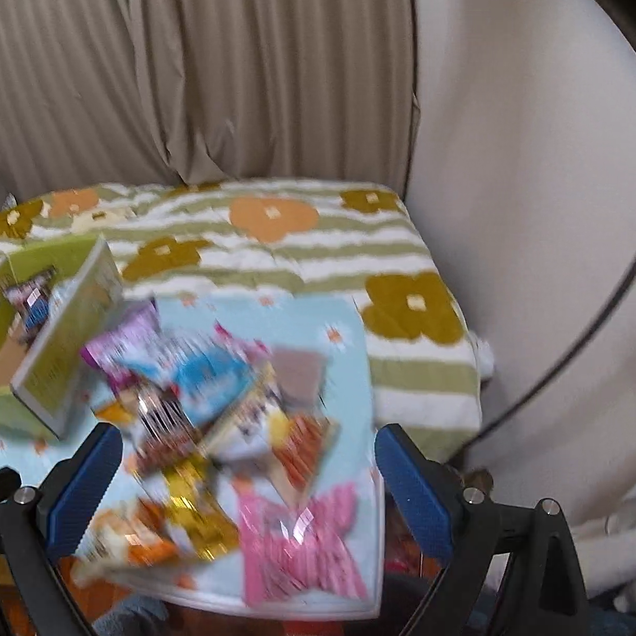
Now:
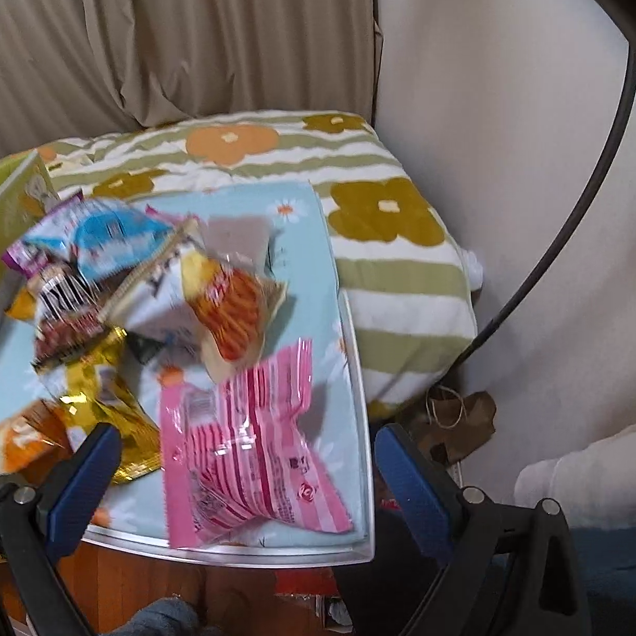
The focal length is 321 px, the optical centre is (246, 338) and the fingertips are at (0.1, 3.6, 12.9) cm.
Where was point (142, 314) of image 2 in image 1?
[235, 451]
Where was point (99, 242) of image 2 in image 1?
[197, 387]
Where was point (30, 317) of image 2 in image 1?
[121, 423]
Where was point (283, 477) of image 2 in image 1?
[329, 567]
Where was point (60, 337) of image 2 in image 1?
[159, 455]
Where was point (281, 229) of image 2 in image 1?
[331, 358]
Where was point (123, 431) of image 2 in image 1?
[214, 529]
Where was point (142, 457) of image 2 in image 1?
[224, 544]
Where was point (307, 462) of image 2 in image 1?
[344, 558]
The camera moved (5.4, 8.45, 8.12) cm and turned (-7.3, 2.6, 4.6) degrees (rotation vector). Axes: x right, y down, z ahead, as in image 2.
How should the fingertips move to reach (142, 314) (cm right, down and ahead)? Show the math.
Match in image 1: (235, 451)
Lens distortion: too large to triangulate
Estimated depth ≈ 20.9 cm
Right of the camera ≈ -7.0 cm
Down from the camera ≈ -1.6 cm
From the fingertips = (right, down, depth) − fingertips = (-7.0, -1.6, 20.9) − (0.1, 3.6, 12.9) = (-7.1, -5.2, 8.0) cm
Between the fingers? no
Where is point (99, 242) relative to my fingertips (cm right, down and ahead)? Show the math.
Match in image 1: (197, 387)
Lens distortion: too large to triangulate
Estimated depth ≈ 21.7 cm
Right of the camera ≈ -11.1 cm
Down from the camera ≈ -7.2 cm
From the fingertips = (right, down, depth) − fingertips = (-11.1, -7.2, 21.7) − (0.1, 3.6, 12.9) = (-11.2, -10.8, 8.8) cm
Between the fingers? no
